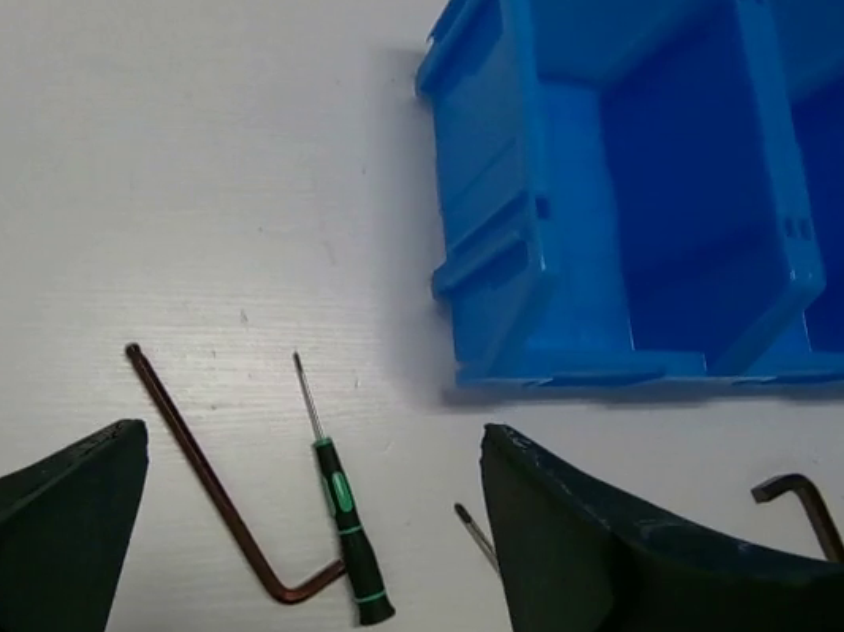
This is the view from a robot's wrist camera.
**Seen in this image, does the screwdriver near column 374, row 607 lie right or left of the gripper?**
right

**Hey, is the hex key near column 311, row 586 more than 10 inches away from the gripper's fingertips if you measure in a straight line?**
no

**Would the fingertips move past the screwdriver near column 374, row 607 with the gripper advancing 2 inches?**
yes

